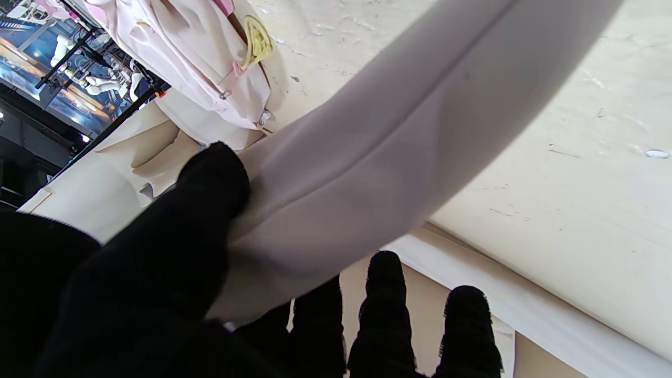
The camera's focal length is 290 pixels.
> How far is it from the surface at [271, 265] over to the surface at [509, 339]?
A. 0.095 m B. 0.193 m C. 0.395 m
C. 0.395 m
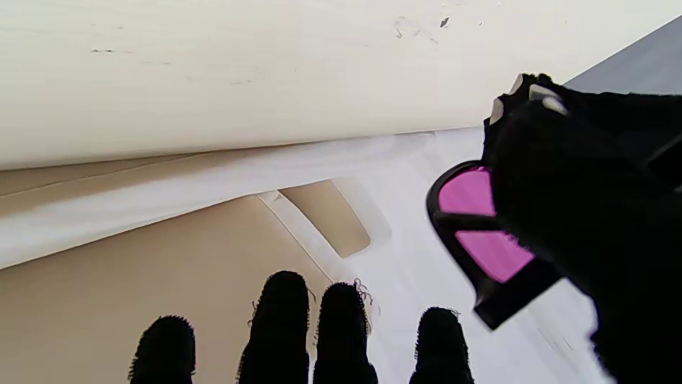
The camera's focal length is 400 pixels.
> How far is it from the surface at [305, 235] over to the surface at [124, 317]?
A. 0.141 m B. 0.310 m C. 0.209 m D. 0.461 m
C. 0.209 m
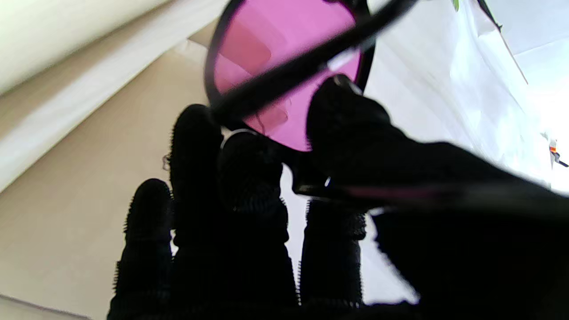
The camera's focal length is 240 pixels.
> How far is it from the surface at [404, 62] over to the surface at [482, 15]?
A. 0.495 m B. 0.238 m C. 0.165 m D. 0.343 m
A. 0.495 m
